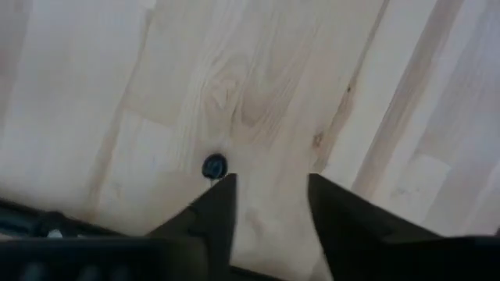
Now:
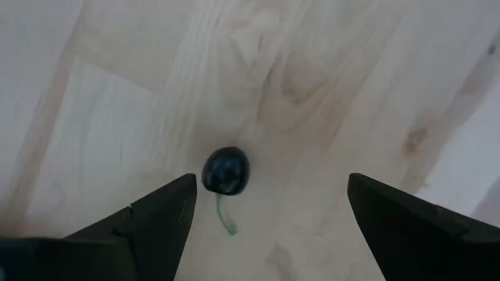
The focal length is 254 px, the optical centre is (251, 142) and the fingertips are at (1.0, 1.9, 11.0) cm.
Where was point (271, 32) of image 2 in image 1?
[232, 89]
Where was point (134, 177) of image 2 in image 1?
[161, 175]
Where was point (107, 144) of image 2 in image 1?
[145, 157]
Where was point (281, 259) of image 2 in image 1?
[252, 214]
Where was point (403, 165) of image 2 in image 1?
[313, 154]
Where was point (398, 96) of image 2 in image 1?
[305, 116]
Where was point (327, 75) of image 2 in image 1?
[265, 108]
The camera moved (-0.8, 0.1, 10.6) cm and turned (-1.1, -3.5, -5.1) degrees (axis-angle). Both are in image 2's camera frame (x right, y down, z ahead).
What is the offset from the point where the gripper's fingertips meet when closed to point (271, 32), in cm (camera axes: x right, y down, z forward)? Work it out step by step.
Same point in image 1: (232, 89)
Lens distortion: small
Corrected for the turn = (232, 89) rotated by (1.1, 3.5, 5.1) degrees = (252, 83)
Disparity in y = 83 - 32 = 51 px
Pixels from centre = 83 - 142 = -59 px
Depth = (focal length * move down - pixels from centre * move ahead) / disparity = (254 * 0.1 - (-59) * 10.6) / 51 = (25.4 - (-625.4)) / 51 = 650.8 / 51 = 12.8 cm
Right of the camera = (x - centre x) * depth / focal length = (271 - 251) * 12.8 / 254 = 1.0 cm
Down from the camera = (y - centre y) * depth / focal length = (32 - 142) * 12.8 / 254 = -5.5 cm
From the fingertips = (right, down, depth) - fingertips = (1.0, -5.5, 12.8) - (1.0, 1.9, 11.0) = (0.0, -7.4, 1.8) cm
Between the fingers? no
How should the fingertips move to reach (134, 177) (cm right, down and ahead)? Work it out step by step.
Same point in image 1: (161, 175)
Lens distortion: small
Corrected for the turn = (161, 175) rotated by (1.1, 3.5, 5.1) degrees = (176, 162)
Disparity in x = 176 - 134 = 42 px
Pixels from centre = 176 - 251 = -75 px
Depth = (focal length * move right - pixels from centre * move ahead) / disparity = (254 * (-0.8) - (-75) * 10.6) / 42 = (-203.2 - (-795)) / 42 = 591.8 / 42 = 14.1 cm
Right of the camera = (x - centre x) * depth / focal length = (134 - 251) * 14.1 / 254 = -6.5 cm
Down from the camera = (y - centre y) * depth / focal length = (177 - 142) * 14.1 / 254 = 1.9 cm
From the fingertips = (right, down, depth) - fingertips = (-6.5, 1.9, 14.1) - (1.0, 1.9, 11.0) = (-7.5, 0.0, 3.1) cm
Between the fingers? no
